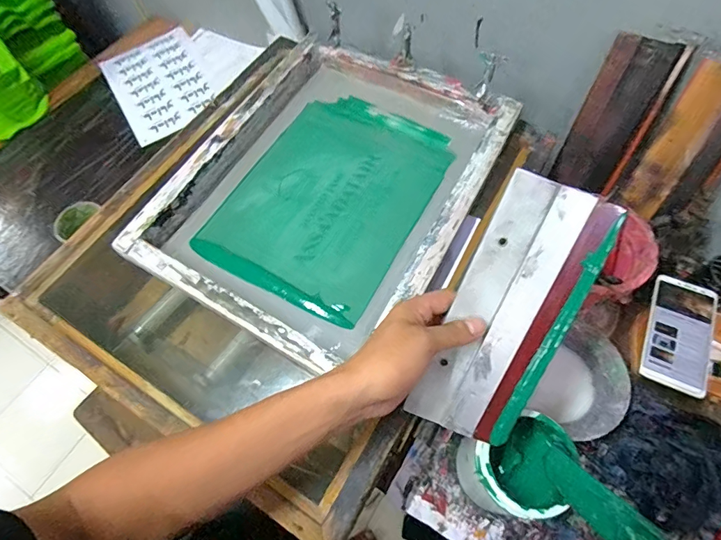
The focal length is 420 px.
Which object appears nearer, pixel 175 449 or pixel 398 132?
pixel 175 449

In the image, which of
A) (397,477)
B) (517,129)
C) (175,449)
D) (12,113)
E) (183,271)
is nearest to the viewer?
(175,449)

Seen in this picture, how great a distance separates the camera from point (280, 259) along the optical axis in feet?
1.70

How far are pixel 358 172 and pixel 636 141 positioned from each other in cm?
39.9

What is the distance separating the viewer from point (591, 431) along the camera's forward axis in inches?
19.62

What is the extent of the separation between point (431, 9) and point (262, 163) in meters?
0.38

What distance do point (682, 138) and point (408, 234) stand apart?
390 mm

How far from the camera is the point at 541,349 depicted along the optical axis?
1.229 feet

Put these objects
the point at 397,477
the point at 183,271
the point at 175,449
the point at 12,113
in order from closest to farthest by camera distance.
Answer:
the point at 175,449 → the point at 183,271 → the point at 397,477 → the point at 12,113

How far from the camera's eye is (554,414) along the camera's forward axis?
21.40 inches

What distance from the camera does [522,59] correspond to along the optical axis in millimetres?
652

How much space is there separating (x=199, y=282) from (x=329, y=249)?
0.16 meters

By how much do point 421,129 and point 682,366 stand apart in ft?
1.53

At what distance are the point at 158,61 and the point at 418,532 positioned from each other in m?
1.38

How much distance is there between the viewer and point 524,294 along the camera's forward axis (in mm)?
359

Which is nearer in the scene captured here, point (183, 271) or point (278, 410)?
point (278, 410)

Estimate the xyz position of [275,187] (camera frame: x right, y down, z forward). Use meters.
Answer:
(-0.116, -0.113, 0.567)

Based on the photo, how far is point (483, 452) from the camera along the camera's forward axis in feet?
1.38

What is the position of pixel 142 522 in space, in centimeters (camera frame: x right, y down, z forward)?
(-15.7, 18.3, 30.0)

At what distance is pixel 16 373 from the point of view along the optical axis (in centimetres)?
159.2

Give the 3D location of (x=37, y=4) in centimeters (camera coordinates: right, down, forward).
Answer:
(-73.3, -60.2, 94.2)

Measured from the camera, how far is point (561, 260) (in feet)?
1.14

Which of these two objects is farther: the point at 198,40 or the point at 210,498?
the point at 198,40
